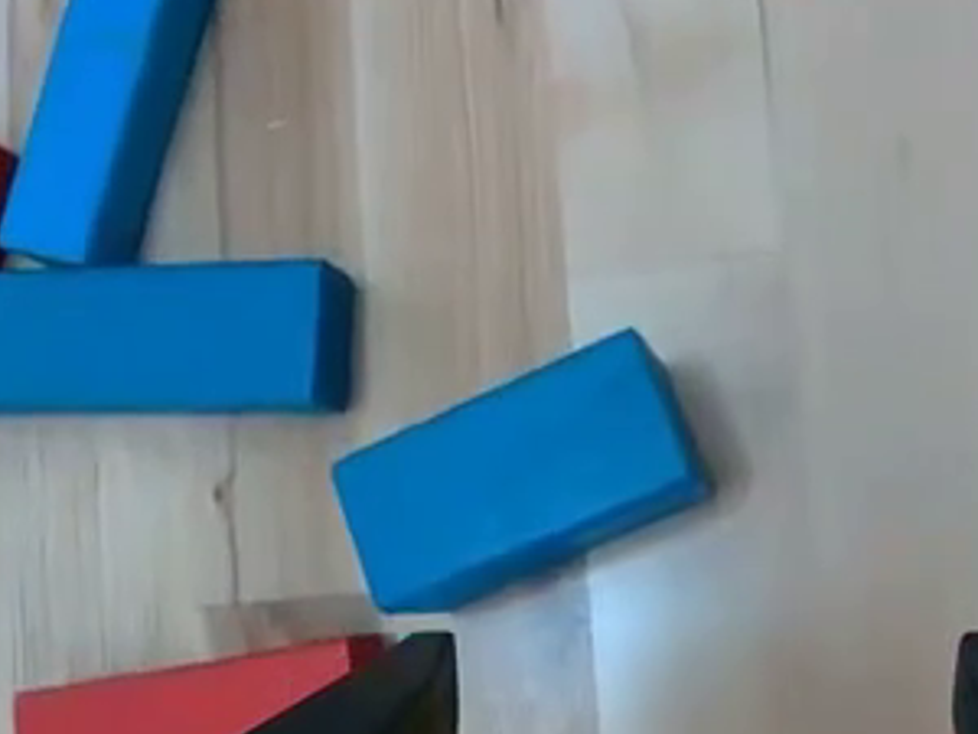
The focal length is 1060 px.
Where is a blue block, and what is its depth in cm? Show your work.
Position in the image: (516, 468)
Edge pixels: (360, 555), (680, 407)
Apparent size = √((680 - 360)² + (555 - 407)²) = 353 px
Physical size ≈ 6.1 cm
Depth = focal length × physical size / apparent size = 1060 × 6.1 / 353 = 18.3 cm
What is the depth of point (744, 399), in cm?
20.3
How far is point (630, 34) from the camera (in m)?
0.215
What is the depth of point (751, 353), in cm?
20.4
